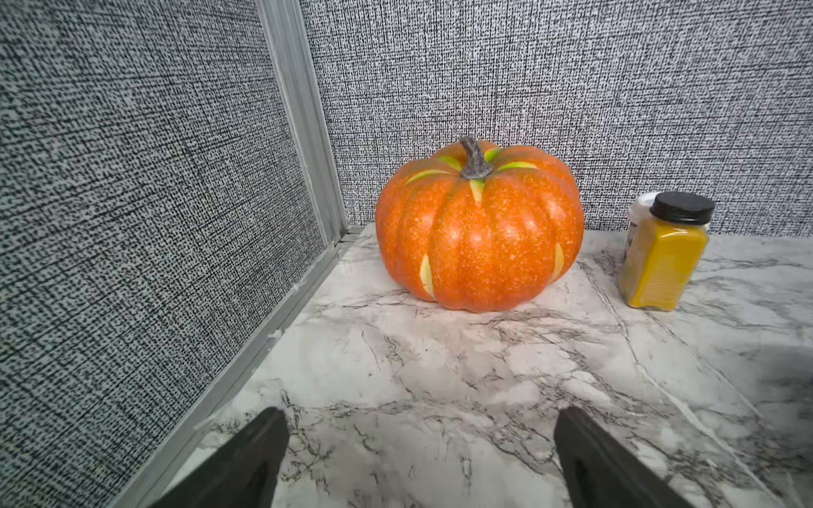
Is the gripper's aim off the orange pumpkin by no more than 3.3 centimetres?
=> No
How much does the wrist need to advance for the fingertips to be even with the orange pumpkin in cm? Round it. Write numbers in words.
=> Sixteen centimetres
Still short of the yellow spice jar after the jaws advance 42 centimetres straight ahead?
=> No
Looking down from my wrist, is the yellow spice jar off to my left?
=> No
